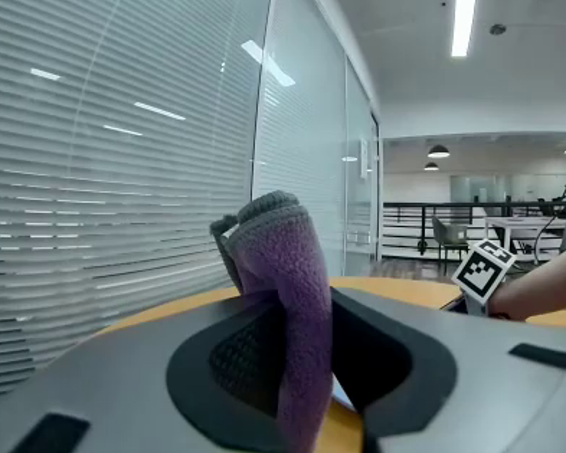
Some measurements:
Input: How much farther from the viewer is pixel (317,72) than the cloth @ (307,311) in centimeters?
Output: 104.2 cm
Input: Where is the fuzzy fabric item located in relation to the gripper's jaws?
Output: Between the jaws
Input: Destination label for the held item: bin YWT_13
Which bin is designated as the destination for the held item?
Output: Bin YWT_13
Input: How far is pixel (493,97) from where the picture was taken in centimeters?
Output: 219.7 cm
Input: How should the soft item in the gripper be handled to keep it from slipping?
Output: With a firm, steady grip
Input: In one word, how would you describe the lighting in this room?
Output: Bright
